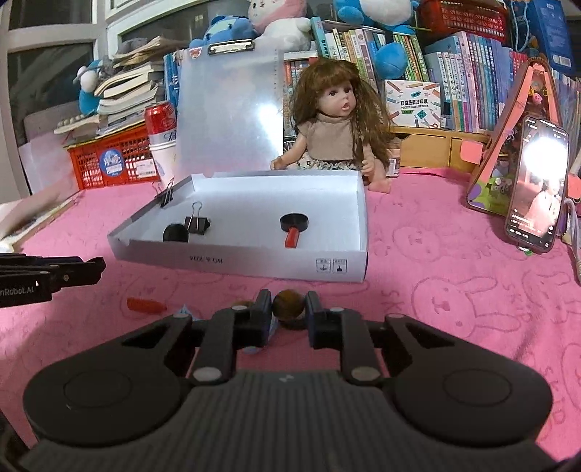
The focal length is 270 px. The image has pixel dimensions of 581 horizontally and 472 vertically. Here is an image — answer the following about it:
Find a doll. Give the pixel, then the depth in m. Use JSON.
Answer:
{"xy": [337, 123], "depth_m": 0.431}

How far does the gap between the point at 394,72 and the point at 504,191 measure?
0.304 meters

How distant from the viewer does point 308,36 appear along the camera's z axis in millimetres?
491

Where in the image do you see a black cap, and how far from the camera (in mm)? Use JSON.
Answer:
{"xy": [174, 234], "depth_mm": 292}

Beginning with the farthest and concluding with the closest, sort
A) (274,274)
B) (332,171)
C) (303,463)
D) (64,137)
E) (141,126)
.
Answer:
1. (64,137)
2. (141,126)
3. (332,171)
4. (274,274)
5. (303,463)

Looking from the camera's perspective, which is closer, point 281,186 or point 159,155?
point 281,186

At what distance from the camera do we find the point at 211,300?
0.231 metres

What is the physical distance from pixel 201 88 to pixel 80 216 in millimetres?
375

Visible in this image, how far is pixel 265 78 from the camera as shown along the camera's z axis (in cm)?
47.5

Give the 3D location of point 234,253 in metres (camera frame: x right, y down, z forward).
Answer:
(-0.048, 0.021, 0.246)

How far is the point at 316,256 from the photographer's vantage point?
22.9cm

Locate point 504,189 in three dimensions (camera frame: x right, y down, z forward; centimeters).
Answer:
(31.9, -6.1, 29.8)

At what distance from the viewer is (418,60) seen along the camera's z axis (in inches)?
17.61

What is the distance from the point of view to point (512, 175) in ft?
0.926

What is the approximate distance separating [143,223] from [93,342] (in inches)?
7.91

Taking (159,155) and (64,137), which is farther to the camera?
(64,137)

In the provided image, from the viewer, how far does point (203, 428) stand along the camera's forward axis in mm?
38

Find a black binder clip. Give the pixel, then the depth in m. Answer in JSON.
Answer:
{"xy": [197, 224], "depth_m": 0.334}

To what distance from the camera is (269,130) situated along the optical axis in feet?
1.597

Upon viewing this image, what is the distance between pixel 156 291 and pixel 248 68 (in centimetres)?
45.6

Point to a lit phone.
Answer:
[539, 188]

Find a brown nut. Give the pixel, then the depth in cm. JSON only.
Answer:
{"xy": [288, 305], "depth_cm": 13.3}
